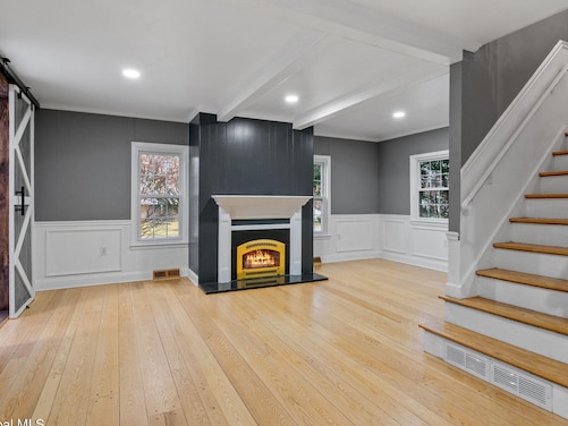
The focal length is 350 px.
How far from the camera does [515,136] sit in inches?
113

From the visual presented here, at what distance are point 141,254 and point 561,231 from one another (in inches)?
204

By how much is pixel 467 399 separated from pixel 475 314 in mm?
659

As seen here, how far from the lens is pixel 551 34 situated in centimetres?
326

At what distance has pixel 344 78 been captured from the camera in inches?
146

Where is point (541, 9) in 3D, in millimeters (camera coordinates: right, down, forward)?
(1704, -1347, 2212)

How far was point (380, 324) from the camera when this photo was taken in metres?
3.44

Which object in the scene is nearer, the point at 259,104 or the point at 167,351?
the point at 167,351

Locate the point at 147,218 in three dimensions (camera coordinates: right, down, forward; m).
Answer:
(-2.13, 0.08, 5.47)

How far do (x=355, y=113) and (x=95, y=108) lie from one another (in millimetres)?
3807

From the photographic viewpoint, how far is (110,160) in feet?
17.0

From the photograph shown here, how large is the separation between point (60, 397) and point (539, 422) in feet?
9.26

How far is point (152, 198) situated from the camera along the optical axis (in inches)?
217

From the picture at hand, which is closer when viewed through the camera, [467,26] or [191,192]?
[467,26]

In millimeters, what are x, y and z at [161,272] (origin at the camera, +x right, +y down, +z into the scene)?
(-1908, 926, 5468)

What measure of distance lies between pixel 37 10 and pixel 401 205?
6193 mm

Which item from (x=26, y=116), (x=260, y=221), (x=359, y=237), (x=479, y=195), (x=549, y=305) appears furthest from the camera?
(x=359, y=237)

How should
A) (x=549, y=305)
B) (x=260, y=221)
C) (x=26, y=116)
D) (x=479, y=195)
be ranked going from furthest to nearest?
(x=260, y=221)
(x=26, y=116)
(x=479, y=195)
(x=549, y=305)

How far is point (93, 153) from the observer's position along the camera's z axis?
510cm

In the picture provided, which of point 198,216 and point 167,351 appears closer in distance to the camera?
point 167,351

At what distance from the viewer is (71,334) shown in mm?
3276

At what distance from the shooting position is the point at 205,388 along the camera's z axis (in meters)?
2.32

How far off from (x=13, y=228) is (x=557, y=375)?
189 inches
